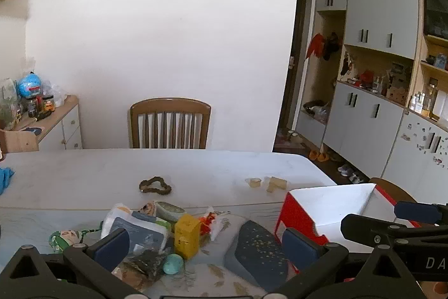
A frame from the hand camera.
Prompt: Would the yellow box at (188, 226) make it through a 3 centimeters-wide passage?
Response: no

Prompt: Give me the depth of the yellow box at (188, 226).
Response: Estimated at 0.382 meters.

